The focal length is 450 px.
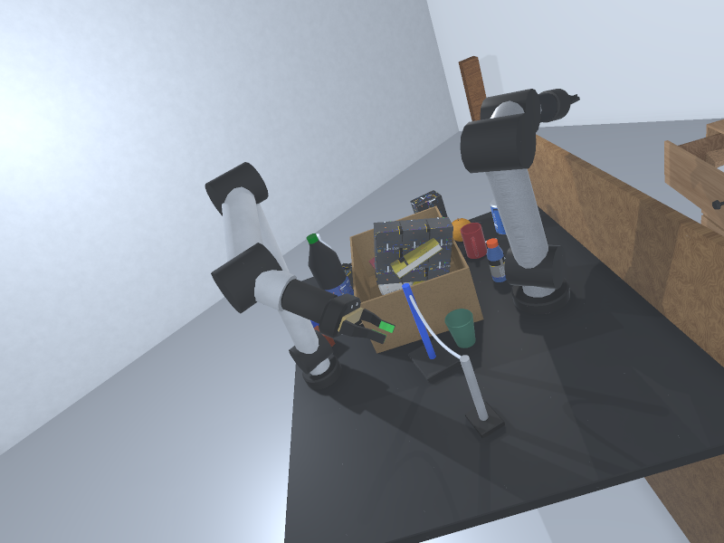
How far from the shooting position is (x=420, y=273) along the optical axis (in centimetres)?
130.1

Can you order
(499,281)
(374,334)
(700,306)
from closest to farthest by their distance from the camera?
1. (374,334)
2. (700,306)
3. (499,281)

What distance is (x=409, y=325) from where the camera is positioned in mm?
1173

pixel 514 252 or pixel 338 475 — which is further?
pixel 514 252

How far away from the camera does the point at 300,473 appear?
0.980 meters

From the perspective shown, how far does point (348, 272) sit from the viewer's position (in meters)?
1.477

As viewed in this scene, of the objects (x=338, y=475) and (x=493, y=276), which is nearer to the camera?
(x=338, y=475)

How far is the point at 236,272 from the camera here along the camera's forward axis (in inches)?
26.47

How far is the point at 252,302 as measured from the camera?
27.28 inches

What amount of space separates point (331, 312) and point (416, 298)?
0.537 m

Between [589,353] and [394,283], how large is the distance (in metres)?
0.584

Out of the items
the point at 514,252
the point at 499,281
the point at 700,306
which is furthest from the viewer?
the point at 499,281

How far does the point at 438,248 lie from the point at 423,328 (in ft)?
0.806

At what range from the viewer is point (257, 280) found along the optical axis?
2.229ft

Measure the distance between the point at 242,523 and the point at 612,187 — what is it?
1849mm

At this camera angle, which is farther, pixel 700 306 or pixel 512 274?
pixel 512 274

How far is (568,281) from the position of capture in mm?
1180

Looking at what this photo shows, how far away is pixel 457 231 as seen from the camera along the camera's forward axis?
149.0 centimetres

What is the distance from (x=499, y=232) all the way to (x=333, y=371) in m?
0.729

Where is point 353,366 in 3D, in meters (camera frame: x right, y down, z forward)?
(-0.023, 0.258, 1.205)

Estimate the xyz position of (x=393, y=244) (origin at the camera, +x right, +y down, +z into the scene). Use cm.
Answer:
(8.7, -7.4, 123.6)

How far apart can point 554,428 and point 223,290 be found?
0.668 meters

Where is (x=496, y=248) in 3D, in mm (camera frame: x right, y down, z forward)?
(371, -64, 1231)
